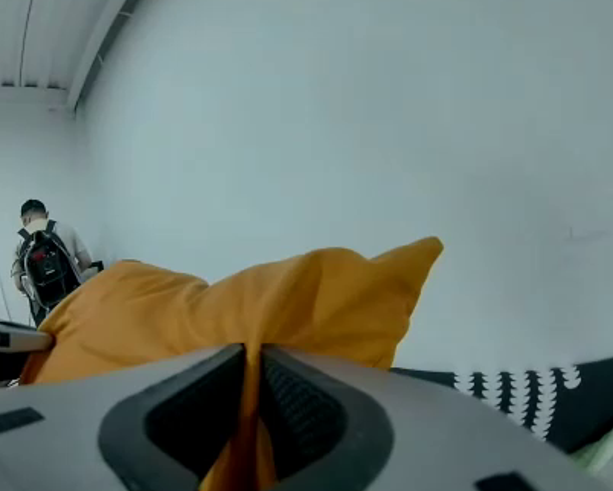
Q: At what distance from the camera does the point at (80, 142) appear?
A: around 112.9 cm
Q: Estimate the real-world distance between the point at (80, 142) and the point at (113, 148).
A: around 71.1 cm
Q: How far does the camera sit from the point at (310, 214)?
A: around 53.7 cm
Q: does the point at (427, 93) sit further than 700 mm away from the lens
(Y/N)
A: N
